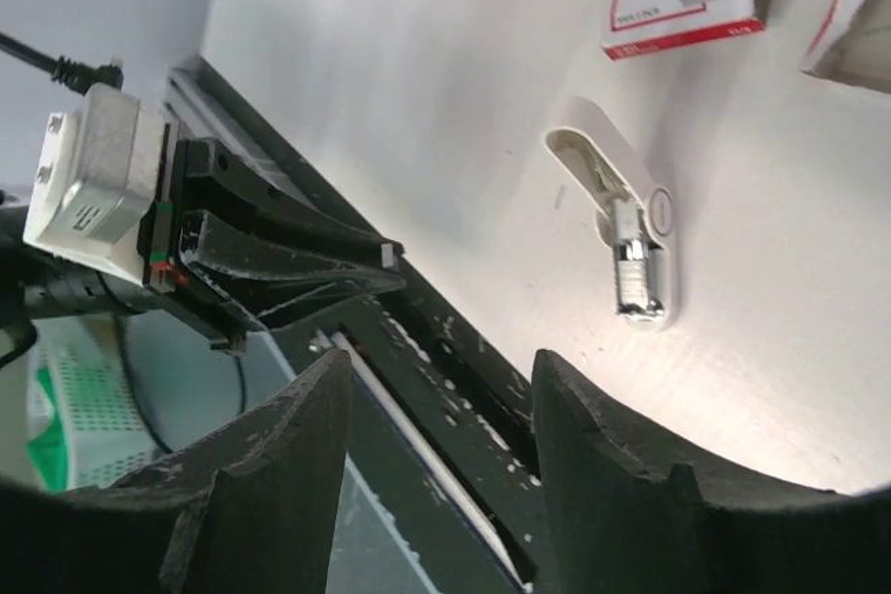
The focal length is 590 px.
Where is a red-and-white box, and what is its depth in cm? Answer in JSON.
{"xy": [680, 3], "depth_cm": 24.1}
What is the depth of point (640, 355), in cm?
27.8
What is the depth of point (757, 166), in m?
0.238
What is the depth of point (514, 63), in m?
0.329
